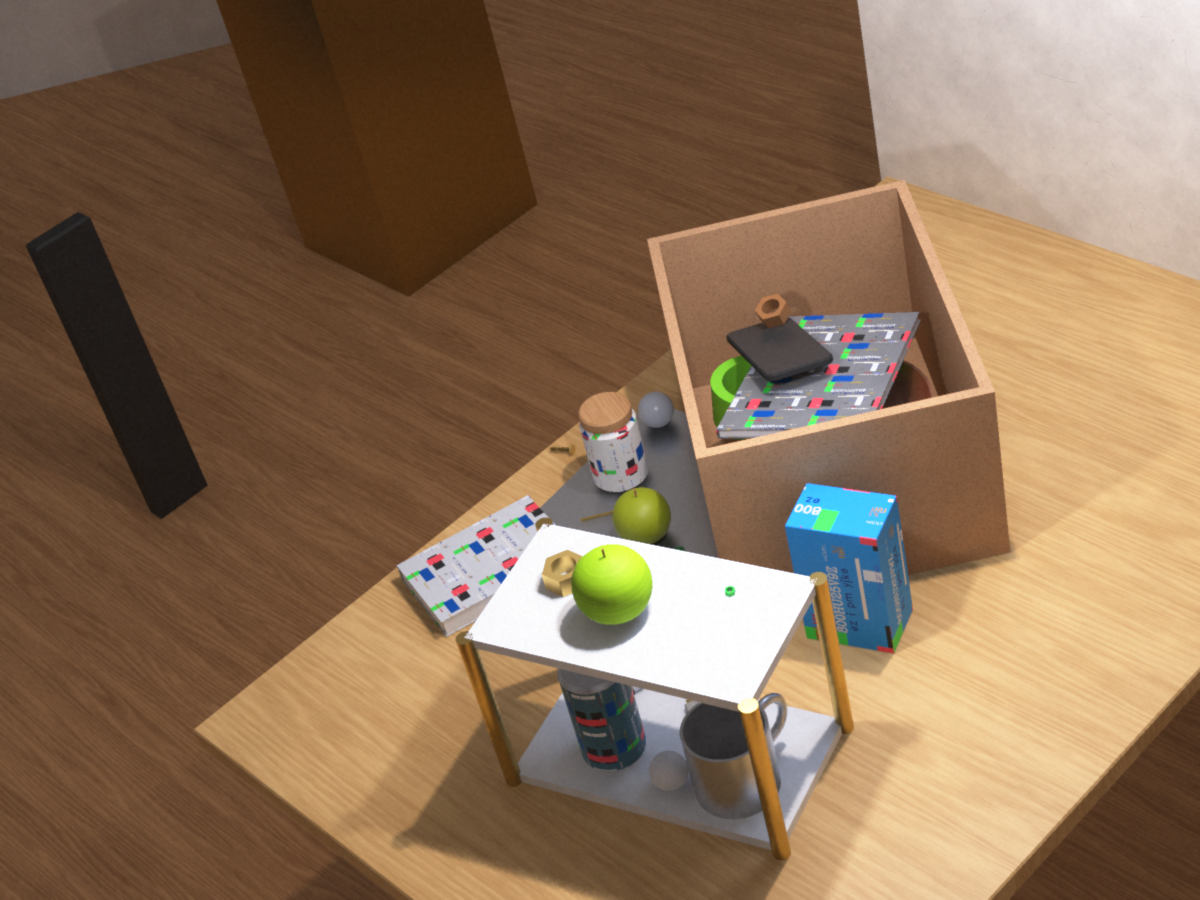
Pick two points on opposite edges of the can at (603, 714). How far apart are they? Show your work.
Actual span ~ 6.5 cm
Endpoints: (572, 724), (636, 704)
Span in the image = sqrt((636 - 572)**2 + (724 - 704)**2) = 67 px
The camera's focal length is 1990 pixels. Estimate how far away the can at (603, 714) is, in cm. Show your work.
Distance from the camera = focal length * actual span / span in the image = 1990 * 6.5 / 67 = 193.1 cm
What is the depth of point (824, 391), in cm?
209.3
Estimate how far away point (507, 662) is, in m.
2.121
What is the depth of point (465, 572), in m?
2.206
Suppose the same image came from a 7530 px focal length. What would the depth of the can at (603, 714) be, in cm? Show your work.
Distance from the camera = focal length * actual span / span in the image = 7530 * 6.5 / 67 = 730.5 cm
